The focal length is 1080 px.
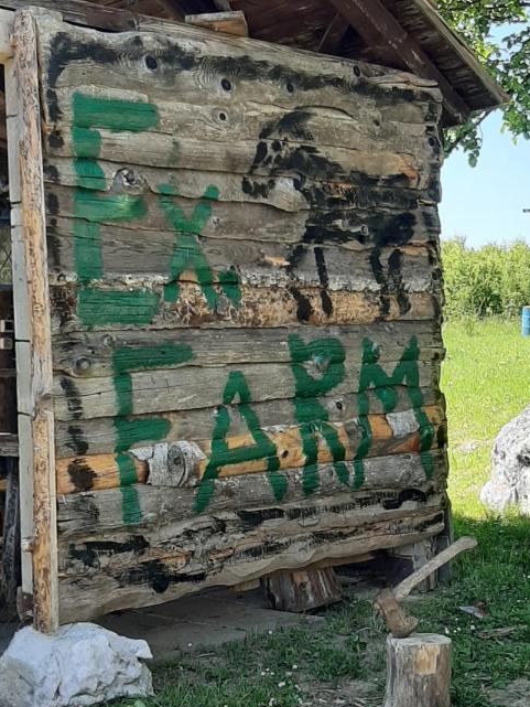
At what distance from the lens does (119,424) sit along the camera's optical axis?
17.1 feet

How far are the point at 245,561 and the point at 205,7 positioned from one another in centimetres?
323

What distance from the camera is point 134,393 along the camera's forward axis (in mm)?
5280

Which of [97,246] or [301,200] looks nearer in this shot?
[97,246]

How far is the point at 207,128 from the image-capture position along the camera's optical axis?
18.6 ft

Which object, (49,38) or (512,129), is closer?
(49,38)

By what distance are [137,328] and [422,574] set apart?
5.93 ft

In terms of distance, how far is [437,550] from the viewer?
7.19 metres

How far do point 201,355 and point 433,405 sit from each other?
2076 millimetres

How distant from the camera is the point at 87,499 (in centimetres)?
505

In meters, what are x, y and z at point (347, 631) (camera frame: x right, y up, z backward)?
(0.46, -1.56, -6.05)

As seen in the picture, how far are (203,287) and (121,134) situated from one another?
90 cm

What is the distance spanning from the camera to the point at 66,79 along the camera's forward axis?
505cm

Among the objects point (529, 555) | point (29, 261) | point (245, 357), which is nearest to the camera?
point (29, 261)

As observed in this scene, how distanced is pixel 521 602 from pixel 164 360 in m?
2.73

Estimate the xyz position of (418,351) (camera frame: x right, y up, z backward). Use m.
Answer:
(0.99, 0.01, -7.00)

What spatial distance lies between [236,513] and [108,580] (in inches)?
35.6

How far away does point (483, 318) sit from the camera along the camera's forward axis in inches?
1199

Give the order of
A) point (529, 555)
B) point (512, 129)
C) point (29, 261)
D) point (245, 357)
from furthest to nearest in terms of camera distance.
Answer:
point (512, 129) → point (529, 555) → point (245, 357) → point (29, 261)

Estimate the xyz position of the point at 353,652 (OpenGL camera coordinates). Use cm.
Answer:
(46, -155, -562)

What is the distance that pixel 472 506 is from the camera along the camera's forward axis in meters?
9.91

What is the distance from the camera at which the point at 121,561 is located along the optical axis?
522 cm

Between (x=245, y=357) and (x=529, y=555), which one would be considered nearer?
(x=245, y=357)
